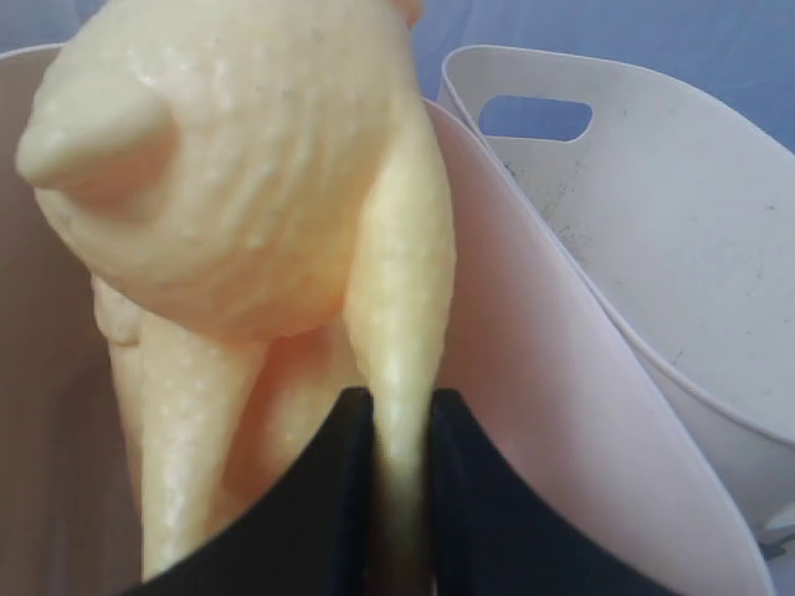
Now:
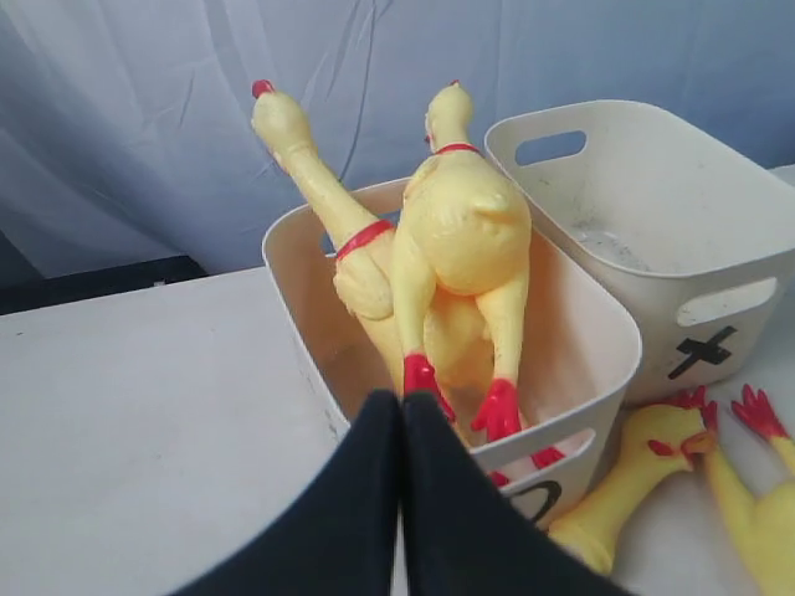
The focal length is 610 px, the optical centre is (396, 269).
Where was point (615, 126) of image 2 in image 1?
[643, 111]
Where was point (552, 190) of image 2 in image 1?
[517, 186]
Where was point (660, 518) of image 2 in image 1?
out of view
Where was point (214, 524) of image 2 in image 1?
out of view
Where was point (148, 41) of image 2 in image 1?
out of view
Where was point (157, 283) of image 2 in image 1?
out of view
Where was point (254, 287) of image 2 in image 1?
out of view
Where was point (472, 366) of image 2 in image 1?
hidden
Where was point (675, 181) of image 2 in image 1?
[714, 224]
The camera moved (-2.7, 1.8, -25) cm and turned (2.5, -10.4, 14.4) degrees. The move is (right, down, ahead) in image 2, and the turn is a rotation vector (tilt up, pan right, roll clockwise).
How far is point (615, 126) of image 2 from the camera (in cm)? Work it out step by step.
In image 1: (643, 111)
Lens distortion: small
Corrected for the turn = (643, 111) rotated by (-2.5, 10.4, -14.4) degrees = (728, 51)
Parallax in x = 728 - 615 = 113 px
Pixels from centre = 728 - 396 = 332 px
Depth = (focal length × move right - pixels from centre × move ahead) / parallax = (610 × (-2.7) - 332 × (-25)) / 113 = (-1647 - (-8300)) / 113 = 6653 / 113 = 58.9 cm
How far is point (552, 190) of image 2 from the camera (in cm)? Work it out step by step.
In image 1: (517, 186)
Lens distortion: small
Corrected for the turn = (517, 186) rotated by (-2.5, 10.4, -14.4) degrees = (613, 166)
Parallax in x = 613 - 552 = 61 px
Pixels from centre = 613 - 396 = 217 px
Depth = (focal length × move right - pixels from centre × move ahead) / parallax = (610 × (-2.7) - 217 × (-25)) / 61 = (-1647 - (-5425)) / 61 = 3778 / 61 = 61.9 cm
